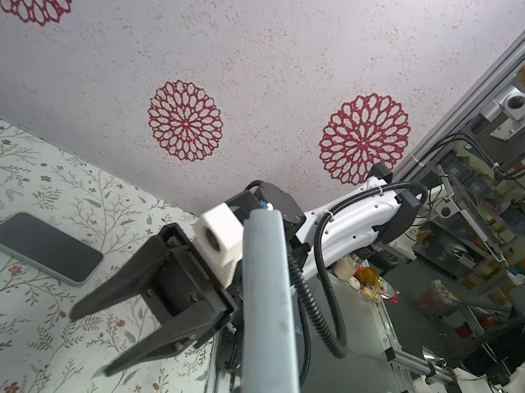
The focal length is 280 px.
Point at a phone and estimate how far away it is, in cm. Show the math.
Location: (24, 237)
Edge pixels: (34, 266), (54, 227)
Apparent size = √((54 − 34)² + (266 − 227)²) = 44 px
Actual size ≈ 7.4 cm
Depth = focal length × actual size ÷ apparent size = 280 × 7.4 ÷ 44 = 47.1 cm
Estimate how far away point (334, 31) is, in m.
0.560
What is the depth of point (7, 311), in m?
0.382
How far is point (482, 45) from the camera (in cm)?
57.2
